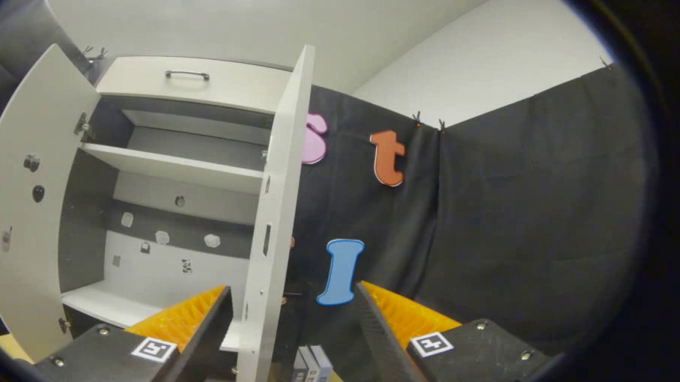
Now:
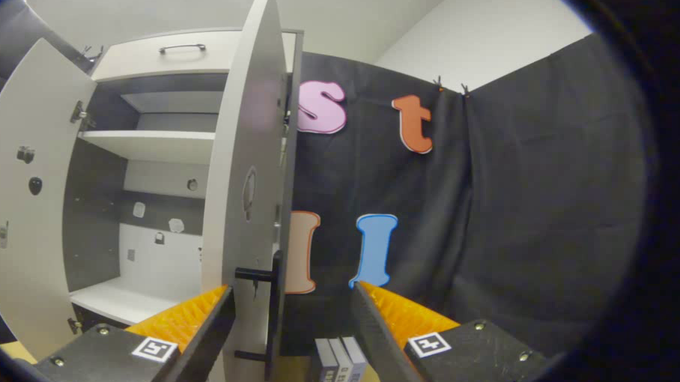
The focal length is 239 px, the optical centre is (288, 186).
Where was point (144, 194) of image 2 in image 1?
[133, 205]
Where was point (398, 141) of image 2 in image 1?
[371, 173]
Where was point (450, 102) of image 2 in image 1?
[425, 137]
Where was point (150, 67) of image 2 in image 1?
[155, 90]
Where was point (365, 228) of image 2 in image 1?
[334, 251]
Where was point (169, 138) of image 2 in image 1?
[169, 162]
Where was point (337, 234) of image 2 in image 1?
[309, 255]
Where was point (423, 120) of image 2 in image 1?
[397, 155]
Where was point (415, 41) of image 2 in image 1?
[402, 72]
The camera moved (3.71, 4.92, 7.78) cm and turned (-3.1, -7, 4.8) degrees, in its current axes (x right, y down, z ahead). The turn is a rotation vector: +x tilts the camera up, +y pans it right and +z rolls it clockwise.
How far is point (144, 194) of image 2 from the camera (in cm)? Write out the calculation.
In image 1: (133, 205)
Lens distortion: too large to triangulate
Estimated depth: about 72.0 cm
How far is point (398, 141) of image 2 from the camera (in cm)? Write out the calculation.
In image 1: (371, 173)
Lens distortion: too large to triangulate
Estimated depth: about 81.3 cm
